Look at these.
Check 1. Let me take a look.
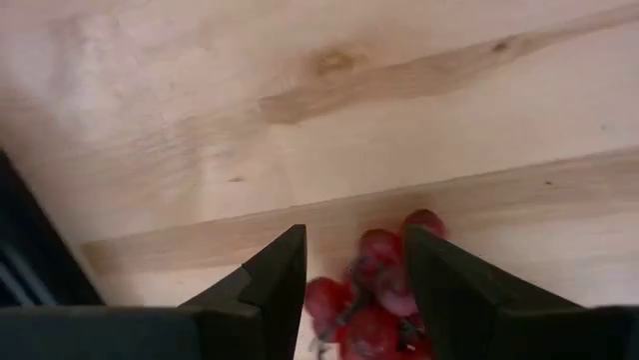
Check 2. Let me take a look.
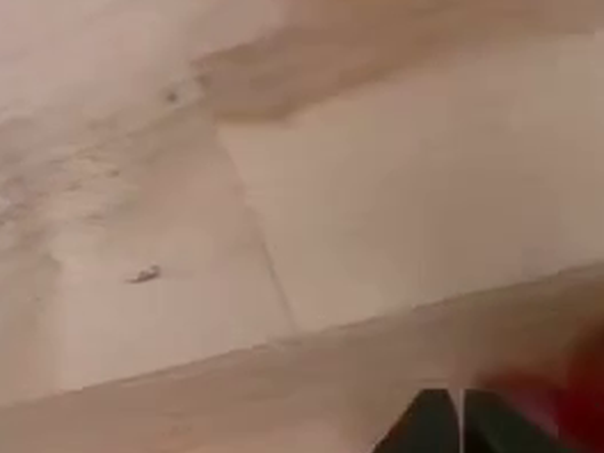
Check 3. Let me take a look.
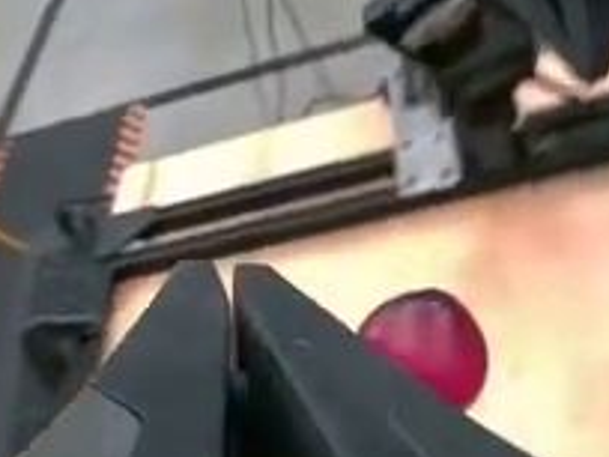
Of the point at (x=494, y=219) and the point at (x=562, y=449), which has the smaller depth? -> the point at (x=562, y=449)
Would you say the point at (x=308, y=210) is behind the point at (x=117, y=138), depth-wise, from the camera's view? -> no
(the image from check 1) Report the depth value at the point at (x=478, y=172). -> 12.5 centimetres
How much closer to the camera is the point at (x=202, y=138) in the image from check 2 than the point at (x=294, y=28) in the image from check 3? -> 286.5 centimetres
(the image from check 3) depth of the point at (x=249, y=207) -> 93.9 centimetres
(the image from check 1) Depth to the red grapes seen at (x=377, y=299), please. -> 12.1 centimetres
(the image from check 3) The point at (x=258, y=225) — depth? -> 90.7 centimetres
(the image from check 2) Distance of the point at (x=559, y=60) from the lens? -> 10.2 centimetres
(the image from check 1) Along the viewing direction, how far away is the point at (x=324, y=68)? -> 11.5 centimetres
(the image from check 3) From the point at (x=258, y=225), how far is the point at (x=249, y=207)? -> 3.8 centimetres
